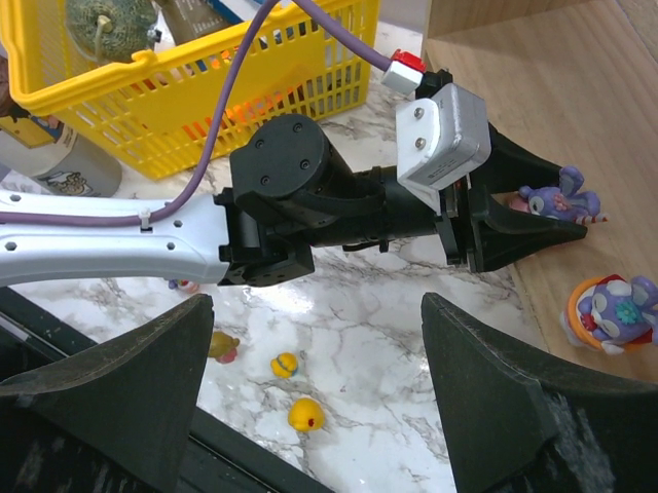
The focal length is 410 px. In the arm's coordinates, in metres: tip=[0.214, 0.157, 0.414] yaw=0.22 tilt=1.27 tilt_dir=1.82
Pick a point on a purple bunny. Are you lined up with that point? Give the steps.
Purple bunny: at (620, 310)
Going straight down, the gripper lands at: (360, 384)
Error right in the image ≈ 0.172 m
Error up in the image ≈ 0.018 m
Image right, in the arm's axes = (cos(yaw), sin(yaw)) = (cos(0.22), sin(0.22)) = (0.976, 0.218)
Image up, in the arm's axes = (-sin(yaw), cos(yaw)) = (-0.218, 0.976)
Move = error right × image right + error up × image up = 0.172 × (0.976, 0.218) + 0.018 × (-0.218, 0.976) = (0.164, 0.055) m
Goal = tip + move = (0.214, 0.157) + (0.164, 0.055) = (0.378, 0.212) m
Length of the move = √(0.164² + 0.055²) = 0.173 m
Lined up (within 0.02 m)? 0.173 ≥ 0.02, so no
